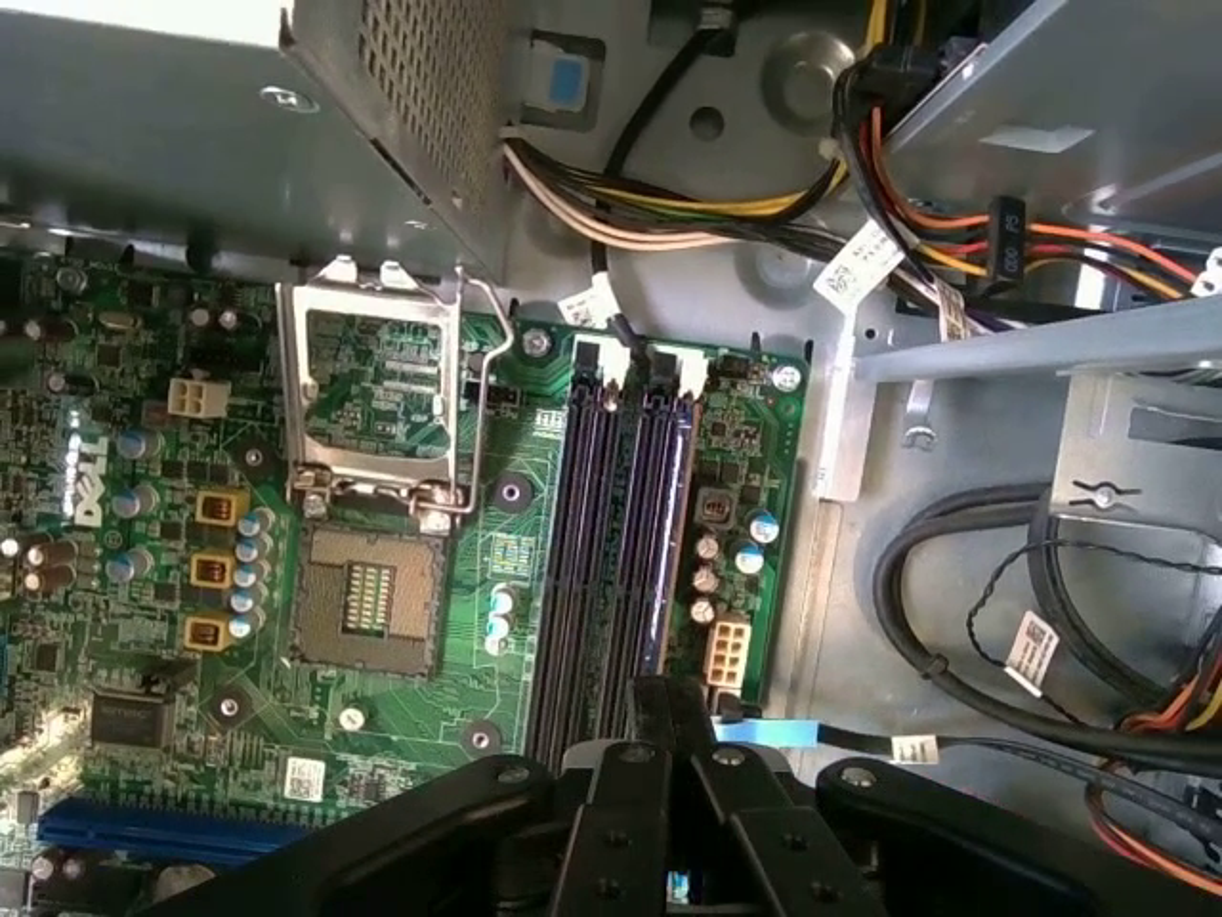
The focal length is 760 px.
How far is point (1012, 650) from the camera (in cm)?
22.7
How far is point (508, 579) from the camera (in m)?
0.221
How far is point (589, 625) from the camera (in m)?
0.217
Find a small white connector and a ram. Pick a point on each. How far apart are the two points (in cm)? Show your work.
Small white connector: at (726, 656), depth ≈ 21.3 cm
Ram: at (674, 535), depth ≈ 19.7 cm
Offset across the image ≈ 3.9 cm
Depth offset = 21.3 − 19.7 = 1.6 cm
Distance = √(offset across the image² + depth offset²) = √(3.9² + 1.6²) = 4.2 cm
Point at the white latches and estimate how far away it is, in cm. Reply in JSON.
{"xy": [615, 362], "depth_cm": 19.8}
